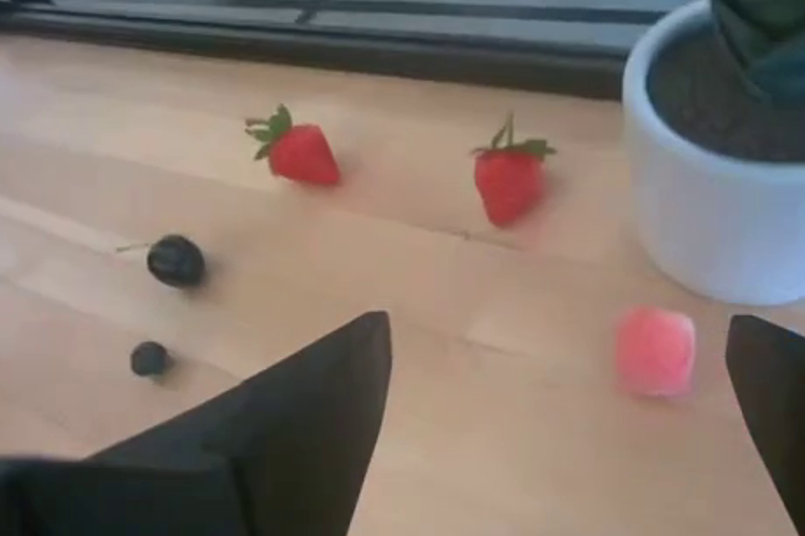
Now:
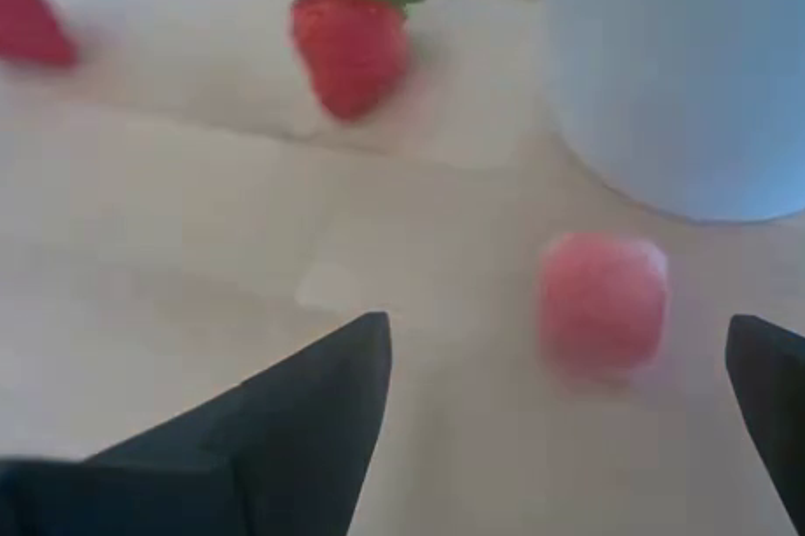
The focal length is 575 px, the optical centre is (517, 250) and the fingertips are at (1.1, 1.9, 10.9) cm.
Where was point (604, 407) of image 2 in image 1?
[653, 421]
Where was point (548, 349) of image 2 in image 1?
[619, 382]
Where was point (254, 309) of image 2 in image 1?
[441, 341]
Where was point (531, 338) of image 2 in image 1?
[609, 375]
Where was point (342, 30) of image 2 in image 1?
[503, 175]
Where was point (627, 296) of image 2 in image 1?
[667, 349]
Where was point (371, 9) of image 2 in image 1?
[522, 162]
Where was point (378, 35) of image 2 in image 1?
[525, 178]
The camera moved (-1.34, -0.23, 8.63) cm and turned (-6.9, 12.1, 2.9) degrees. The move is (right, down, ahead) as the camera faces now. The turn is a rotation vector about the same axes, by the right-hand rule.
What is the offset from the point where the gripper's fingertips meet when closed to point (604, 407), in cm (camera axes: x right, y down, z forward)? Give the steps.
Match in image 1: (653, 421)
Lens distortion: small
With the camera's turn undone = (653, 421) rotated by (6.9, -12.1, -2.9) degrees = (533, 340)
Parallax in x = 533 - 604 = -71 px
Pixels from centre = 533 - 517 = 16 px
Depth = (focal length × move right - pixels from centre × move ahead) / parallax = (575 × (-1.34) - 16 × 8.63) / (-71) = (-770.5 - 138.08) / (-71) = -908.58 / (-71) = 12.8 cm
Right of the camera = (x - centre x) × depth / focal length = (604 - 517) × 12.8 / 575 = 1.9 cm
Down from the camera = (y - centre y) × depth / focal length = (407 - 250) × 12.8 / 575 = 3.5 cm
Offset = (right, down, depth) - fingertips = (1.9, 3.5, 12.8) - (1.1, 1.9, 10.9) = (0.8, 1.6, 1.9) cm
Would the fingertips close on that exact spot? no
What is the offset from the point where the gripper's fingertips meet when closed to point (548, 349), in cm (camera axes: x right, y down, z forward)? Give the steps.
Match in image 1: (619, 382)
Lens distortion: small
With the camera's turn undone = (619, 382) rotated by (6.9, -12.1, -2.9) degrees = (500, 307)
Parallax in x = 500 - 548 = -48 px
Pixels from centre = 500 - 517 = -17 px
Depth = (focal length × move right - pixels from centre × move ahead) / parallax = (575 × (-1.34) - (-17) × 8.63) / (-48) = (-770.5 - (-146.71)) / (-48) = -623.79 / (-48) = 13.0 cm
Right of the camera = (x - centre x) × depth / focal length = (548 - 517) × 13.0 / 575 = 0.7 cm
Down from the camera = (y - centre y) × depth / focal length = (349 - 250) × 13.0 / 575 = 2.2 cm
Offset = (right, down, depth) - fingertips = (0.7, 2.2, 13.0) - (1.1, 1.9, 10.9) = (-0.4, 0.3, 2.1) cm
Would the fingertips close on that exact spot? no
